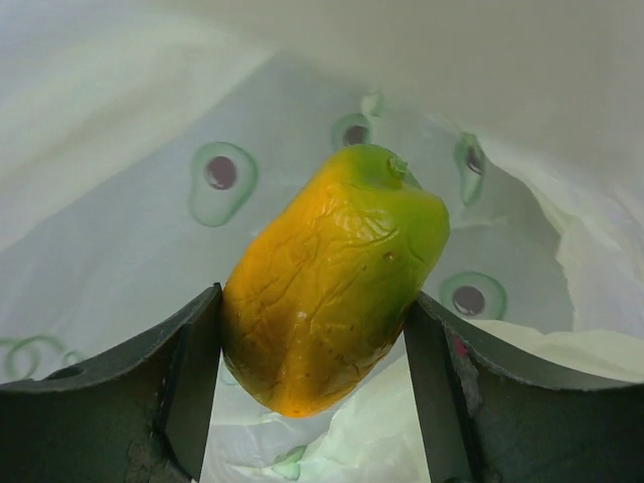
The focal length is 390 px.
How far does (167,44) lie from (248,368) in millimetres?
327

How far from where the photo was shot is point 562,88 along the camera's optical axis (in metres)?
0.31

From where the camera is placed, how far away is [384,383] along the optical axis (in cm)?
30.1

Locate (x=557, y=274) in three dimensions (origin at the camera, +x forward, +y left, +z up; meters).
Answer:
(0.300, -0.183, -0.024)

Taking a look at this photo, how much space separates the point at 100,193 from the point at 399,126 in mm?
261

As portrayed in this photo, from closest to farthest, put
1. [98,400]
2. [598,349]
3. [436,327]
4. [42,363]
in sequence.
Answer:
[98,400]
[436,327]
[598,349]
[42,363]

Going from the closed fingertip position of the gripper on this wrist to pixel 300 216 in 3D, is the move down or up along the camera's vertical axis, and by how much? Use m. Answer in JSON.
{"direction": "up", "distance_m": 0.028}

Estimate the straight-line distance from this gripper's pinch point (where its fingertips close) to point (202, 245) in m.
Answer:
0.20

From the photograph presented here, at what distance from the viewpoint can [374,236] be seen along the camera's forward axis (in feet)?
0.34

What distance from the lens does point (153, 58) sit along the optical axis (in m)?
0.34

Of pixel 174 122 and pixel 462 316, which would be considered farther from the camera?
pixel 174 122

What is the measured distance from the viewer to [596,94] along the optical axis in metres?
0.31

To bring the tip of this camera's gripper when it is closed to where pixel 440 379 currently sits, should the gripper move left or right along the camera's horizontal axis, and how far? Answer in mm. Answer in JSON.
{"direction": "right", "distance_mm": 33}

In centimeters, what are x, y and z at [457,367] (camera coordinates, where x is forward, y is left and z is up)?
(8.8, -3.1, -2.8)

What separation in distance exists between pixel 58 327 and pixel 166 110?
0.21 meters

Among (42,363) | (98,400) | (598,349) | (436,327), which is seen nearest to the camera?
(98,400)

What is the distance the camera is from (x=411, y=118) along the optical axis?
1.053ft

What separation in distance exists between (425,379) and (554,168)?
0.27m

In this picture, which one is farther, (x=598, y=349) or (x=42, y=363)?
(x=42, y=363)

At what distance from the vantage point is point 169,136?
0.34 m

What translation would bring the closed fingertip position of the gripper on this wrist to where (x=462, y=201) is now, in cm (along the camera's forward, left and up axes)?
(16.2, -11.5, 5.3)

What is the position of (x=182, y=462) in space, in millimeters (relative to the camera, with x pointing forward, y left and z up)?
(97, 34, -54)

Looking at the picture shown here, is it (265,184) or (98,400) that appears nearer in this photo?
(98,400)

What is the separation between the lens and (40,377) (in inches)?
12.80

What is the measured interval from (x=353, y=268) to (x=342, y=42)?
288mm

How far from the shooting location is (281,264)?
115mm

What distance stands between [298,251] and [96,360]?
0.06m
